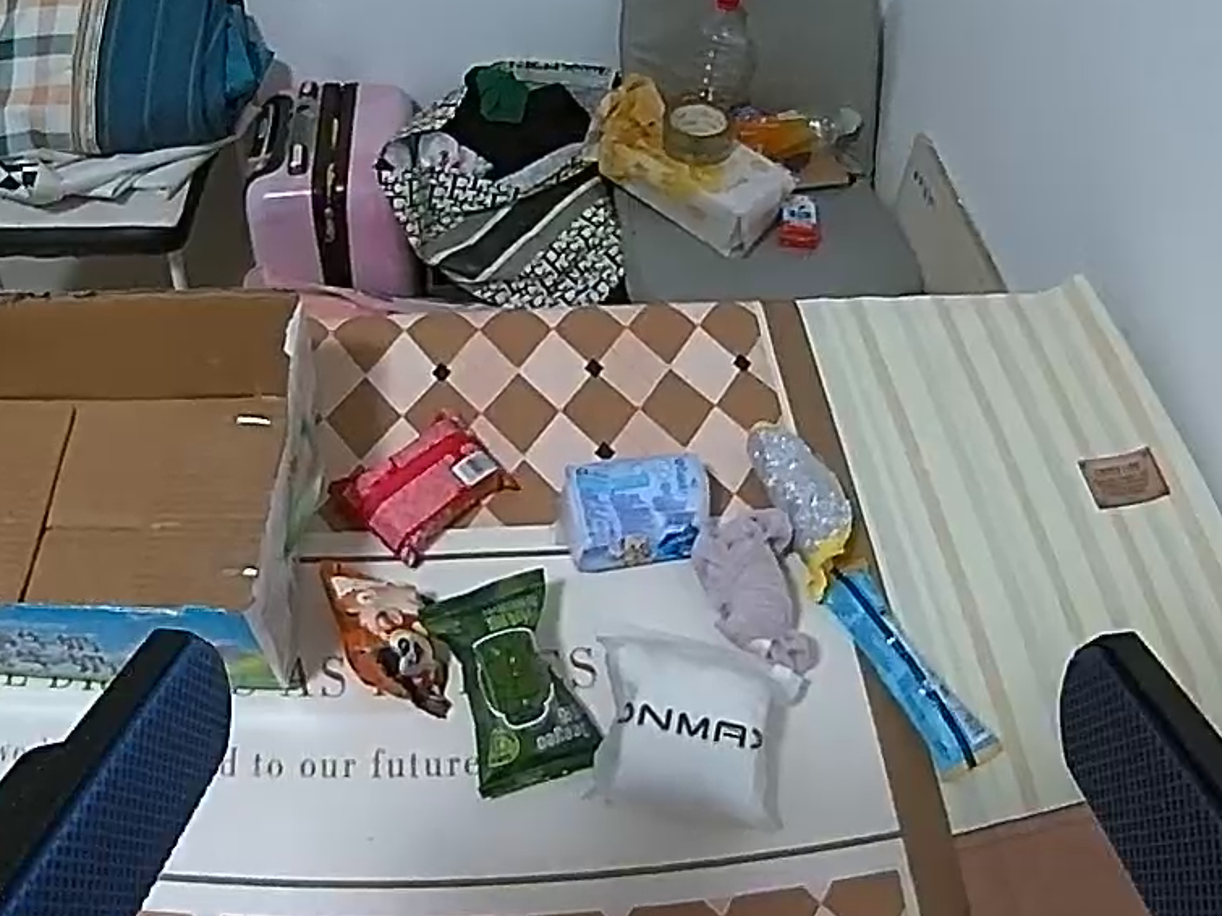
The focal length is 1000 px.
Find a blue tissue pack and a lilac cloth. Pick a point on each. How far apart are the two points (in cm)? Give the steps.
Blue tissue pack: pixel (638, 512), depth ≈ 63.7 cm
Lilac cloth: pixel (755, 581), depth ≈ 59.7 cm
Offset across the image ≈ 8.1 cm
Depth offset = 63.7 − 59.7 = 4.0 cm
Distance = √(offset across the image² + depth offset²) = √(8.1² + 4.0²) = 9.0 cm
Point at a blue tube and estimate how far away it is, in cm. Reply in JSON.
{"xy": [908, 678], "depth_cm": 57.6}
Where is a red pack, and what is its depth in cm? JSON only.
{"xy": [423, 487], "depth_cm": 63.3}
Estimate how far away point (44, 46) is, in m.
1.152
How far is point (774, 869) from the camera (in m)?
0.509
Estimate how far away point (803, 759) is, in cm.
55.7
